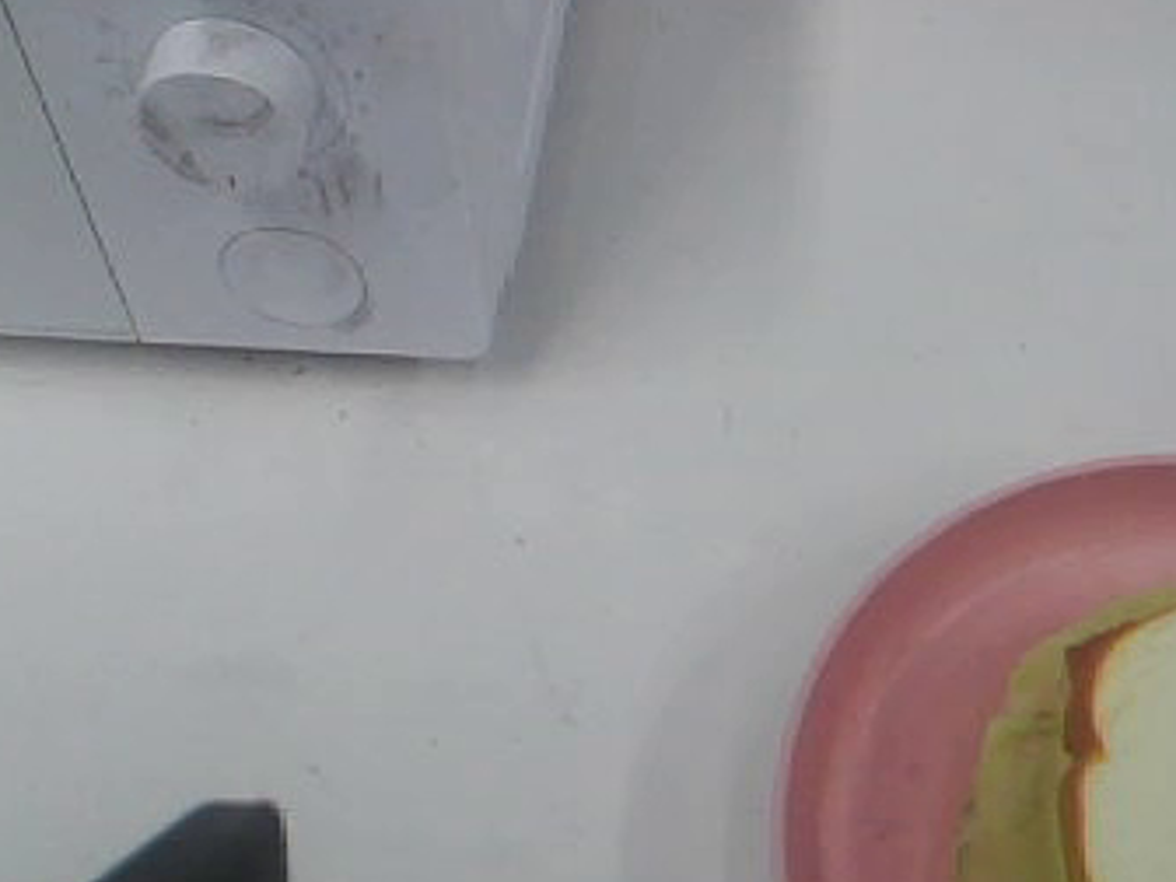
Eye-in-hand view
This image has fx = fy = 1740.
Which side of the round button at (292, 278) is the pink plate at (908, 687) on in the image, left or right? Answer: right
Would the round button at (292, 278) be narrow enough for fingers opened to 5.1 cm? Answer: yes
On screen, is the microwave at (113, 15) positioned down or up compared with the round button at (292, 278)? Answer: up
